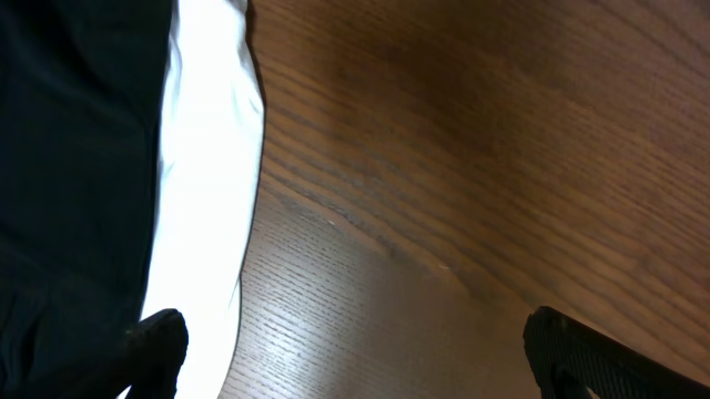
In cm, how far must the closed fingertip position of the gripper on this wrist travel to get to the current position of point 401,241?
14.5

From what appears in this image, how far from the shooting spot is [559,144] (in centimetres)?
23.1

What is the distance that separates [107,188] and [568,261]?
11.72 inches

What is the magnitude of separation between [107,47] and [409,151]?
0.616 ft

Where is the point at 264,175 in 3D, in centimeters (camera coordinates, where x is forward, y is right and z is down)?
(23.2, -6.0, -1.6)

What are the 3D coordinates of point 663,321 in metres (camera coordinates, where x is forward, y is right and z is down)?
(0.244, 0.210, 0.084)

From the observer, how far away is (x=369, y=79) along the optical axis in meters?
0.226

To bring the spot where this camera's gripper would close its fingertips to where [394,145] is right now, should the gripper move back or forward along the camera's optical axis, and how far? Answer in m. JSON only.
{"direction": "forward", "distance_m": 0.135}

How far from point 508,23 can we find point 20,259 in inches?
13.05

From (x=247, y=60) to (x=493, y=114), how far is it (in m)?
0.156

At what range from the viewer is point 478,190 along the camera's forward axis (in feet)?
0.767

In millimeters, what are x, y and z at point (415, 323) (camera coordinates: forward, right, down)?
(244, 39, 83)

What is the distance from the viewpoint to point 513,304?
243mm

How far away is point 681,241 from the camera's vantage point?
23.8 cm

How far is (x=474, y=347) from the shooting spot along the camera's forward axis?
246 mm

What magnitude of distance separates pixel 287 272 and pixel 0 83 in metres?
0.197

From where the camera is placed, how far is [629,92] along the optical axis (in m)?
0.227

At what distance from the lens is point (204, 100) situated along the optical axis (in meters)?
0.217

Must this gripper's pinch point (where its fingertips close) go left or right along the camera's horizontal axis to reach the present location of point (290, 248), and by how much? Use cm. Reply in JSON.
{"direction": "left", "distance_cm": 4.4}

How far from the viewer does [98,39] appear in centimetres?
20.3

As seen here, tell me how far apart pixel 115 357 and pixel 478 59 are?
0.231 meters

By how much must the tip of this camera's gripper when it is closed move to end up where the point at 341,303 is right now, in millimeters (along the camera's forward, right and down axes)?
(147, -10, 36)
